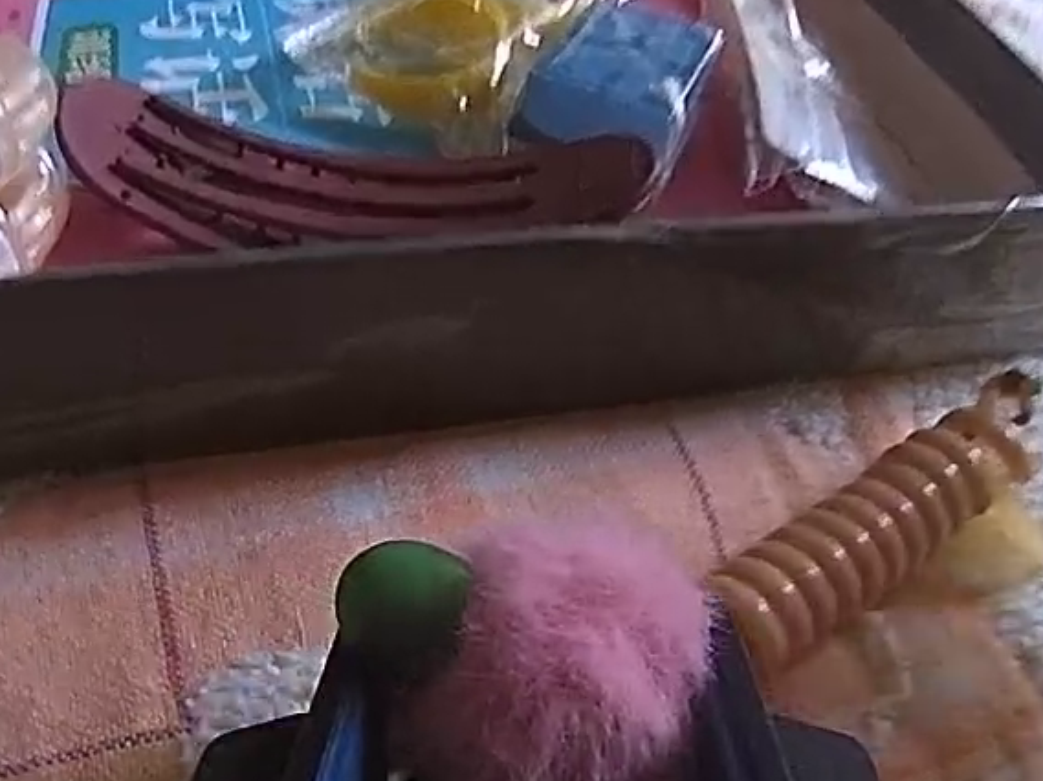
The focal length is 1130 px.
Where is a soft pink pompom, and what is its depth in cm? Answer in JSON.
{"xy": [547, 737], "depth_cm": 9.4}
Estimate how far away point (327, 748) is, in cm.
9.1
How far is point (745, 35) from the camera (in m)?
0.23
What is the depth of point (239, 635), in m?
0.14
